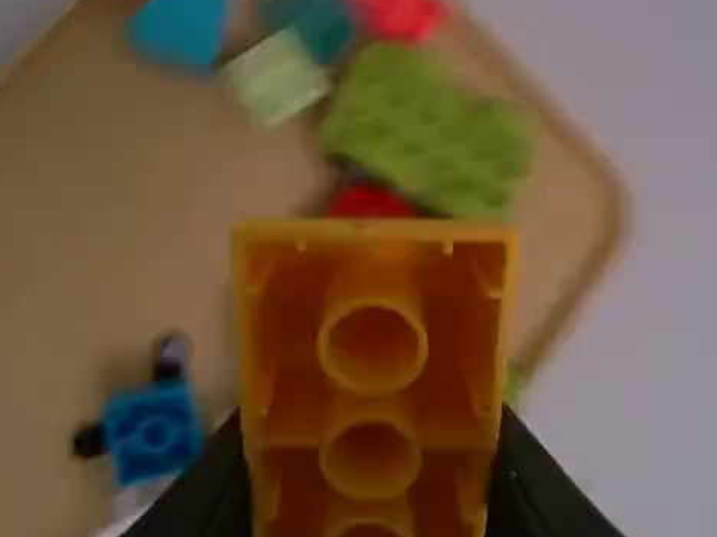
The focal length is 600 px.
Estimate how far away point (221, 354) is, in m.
0.248
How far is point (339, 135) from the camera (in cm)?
24.4
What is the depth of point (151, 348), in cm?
24.1
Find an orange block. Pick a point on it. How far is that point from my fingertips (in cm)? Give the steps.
Where the fingertips would meet: pixel (371, 432), depth ~ 9.5 cm
Orange block: pixel (374, 348), depth ~ 7.8 cm
Forward = object depth - fingertip depth = 7.8 - 9.5 = -1.7 cm
Right of the fingertips ~ 0.0 cm
Down from the fingertips ~ -1.7 cm
Distance = sqrt(forward**2 + right**2 + down**2) = sqrt((-1.7)**2 + 0.0**2 + (-1.7)**2) = 2.4 cm
